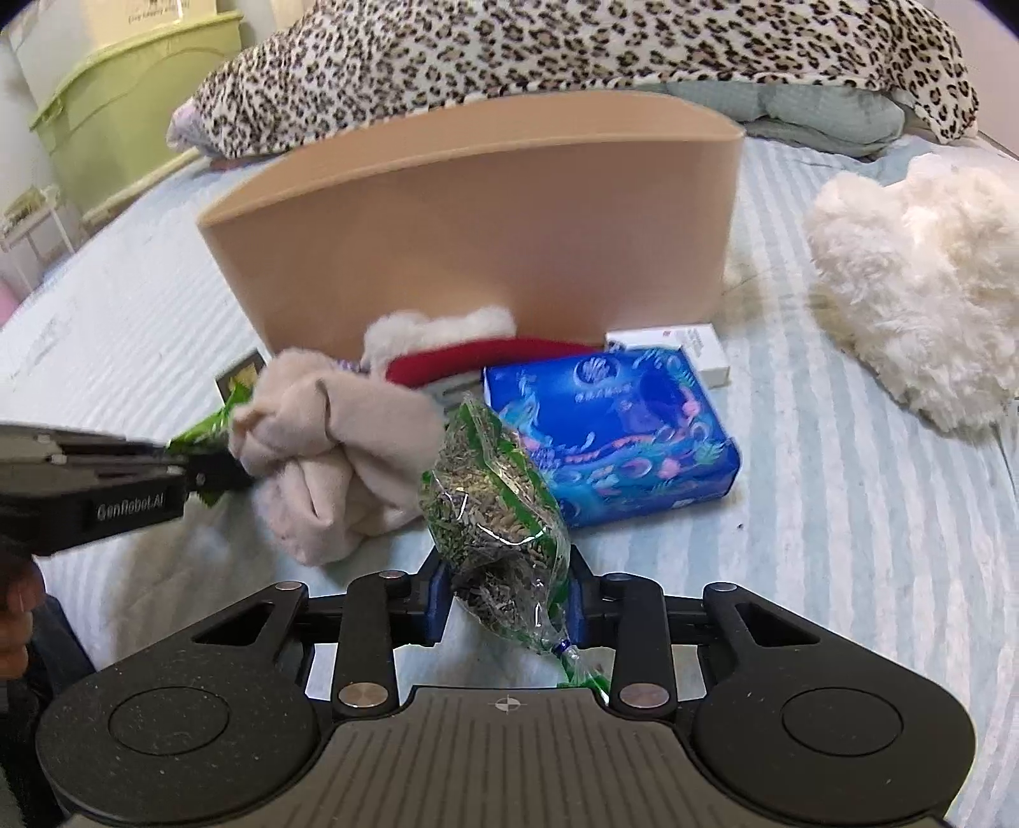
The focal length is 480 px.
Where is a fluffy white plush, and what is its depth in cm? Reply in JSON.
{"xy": [405, 332], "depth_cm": 20.2}
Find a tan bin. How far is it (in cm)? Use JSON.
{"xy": [578, 211], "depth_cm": 18.3}
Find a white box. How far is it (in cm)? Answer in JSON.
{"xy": [698, 340], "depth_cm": 22.7}
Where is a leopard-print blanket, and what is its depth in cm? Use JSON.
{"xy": [355, 62], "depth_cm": 56.8}
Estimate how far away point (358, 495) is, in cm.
17.7
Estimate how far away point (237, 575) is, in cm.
19.1
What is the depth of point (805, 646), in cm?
6.1
